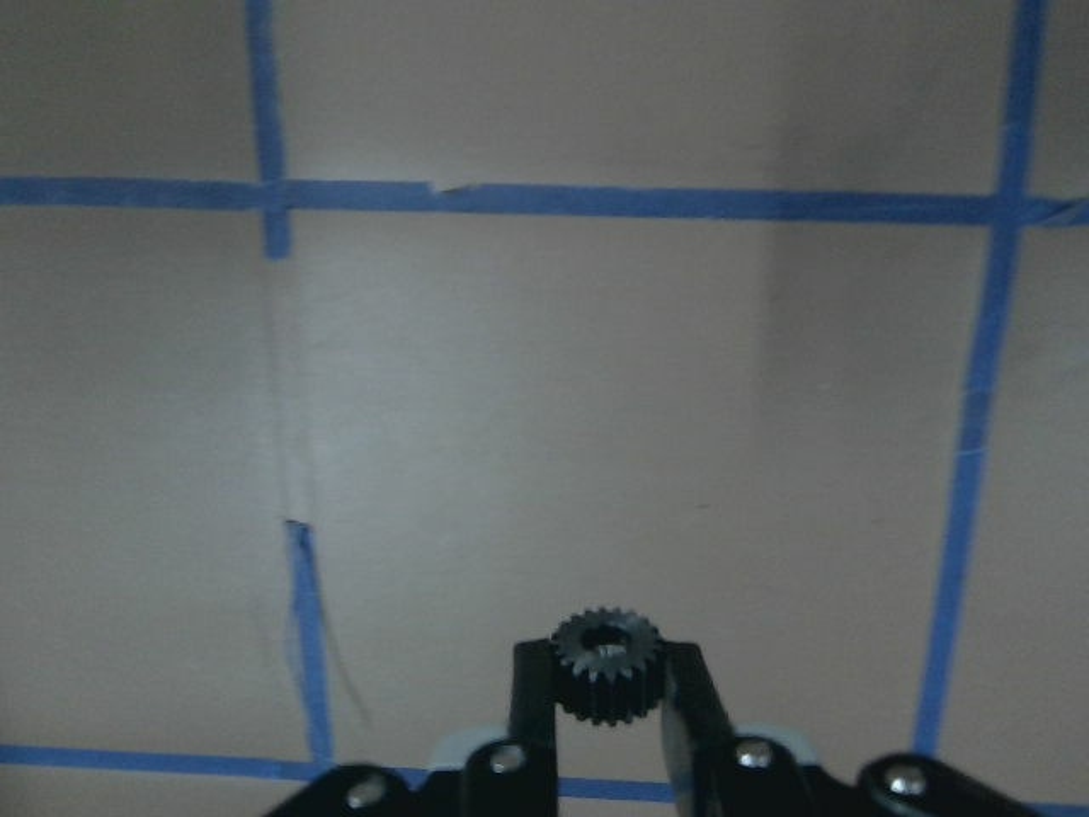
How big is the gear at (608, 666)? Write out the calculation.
True size ≈ 1.9 cm
Opposite edges: (557, 666), (662, 666)
Size in the image = 662 - 557 = 105 px
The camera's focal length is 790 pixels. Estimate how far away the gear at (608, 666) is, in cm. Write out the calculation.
Distance = focal length · true size / size in the image = 790 · 1.9 / 105 = 14.3 cm
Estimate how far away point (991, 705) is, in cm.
31.0
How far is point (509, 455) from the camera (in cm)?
29.5
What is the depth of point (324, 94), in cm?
26.4
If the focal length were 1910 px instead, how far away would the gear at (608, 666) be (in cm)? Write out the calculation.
Distance = focal length · true size / size in the image = 1910 · 1.9 / 105 = 34.6 cm
